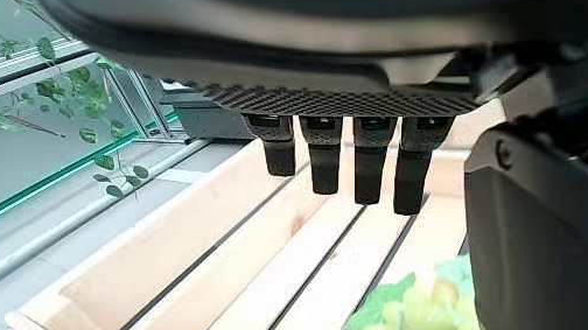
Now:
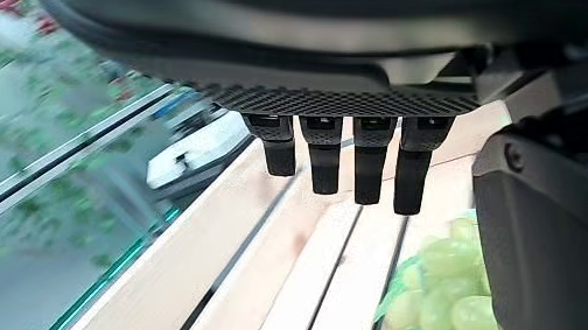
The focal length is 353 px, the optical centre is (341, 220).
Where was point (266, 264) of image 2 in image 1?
[265, 234]
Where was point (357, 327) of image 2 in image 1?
[330, 326]
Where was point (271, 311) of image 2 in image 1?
[257, 278]
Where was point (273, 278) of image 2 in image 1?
[267, 248]
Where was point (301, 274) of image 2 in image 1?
[293, 253]
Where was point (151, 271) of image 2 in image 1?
[165, 220]
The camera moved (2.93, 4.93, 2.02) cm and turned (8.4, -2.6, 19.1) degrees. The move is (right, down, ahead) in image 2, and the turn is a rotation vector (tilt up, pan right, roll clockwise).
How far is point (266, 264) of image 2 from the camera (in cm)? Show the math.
In image 1: (265, 234)
Lens distortion: small
Without the rotation = (265, 234) rotated by (-8.4, 2.6, -19.1) degrees = (297, 307)
Parallax in y = 307 - 264 = 43 px
Pixels from centre = 307 - 220 = 87 px
Depth = (focal length * move down - pixels from centre * move ahead) / parallax = (353 * 4.93 - 87 * 2.02) / 43 = (1740.29 - 175.74) / 43 = 1564.55 / 43 = 36.4 cm
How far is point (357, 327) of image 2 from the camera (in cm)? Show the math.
In image 1: (330, 326)
Lens distortion: small
Without the rotation = (330, 326) rotated by (-8.4, 2.6, -19.1) degrees = (392, 380)
Parallax in y = 380 - 327 = 53 px
Pixels from centre = 380 - 220 = 160 px
Depth = (focal length * move down - pixels from centre * move ahead) / parallax = (353 * 4.93 - 160 * 2.02) / 53 = (1740.29 - 323.2) / 53 = 1417.09 / 53 = 26.7 cm
